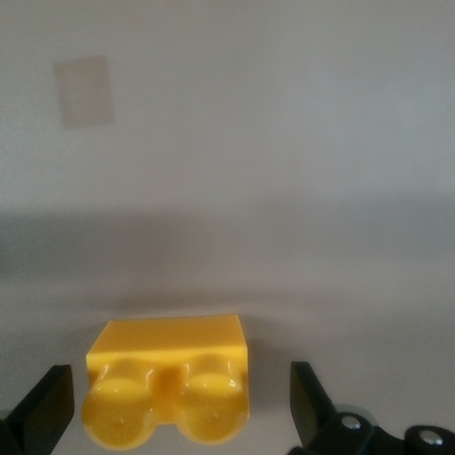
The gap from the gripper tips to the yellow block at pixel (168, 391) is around 2.6 cm.
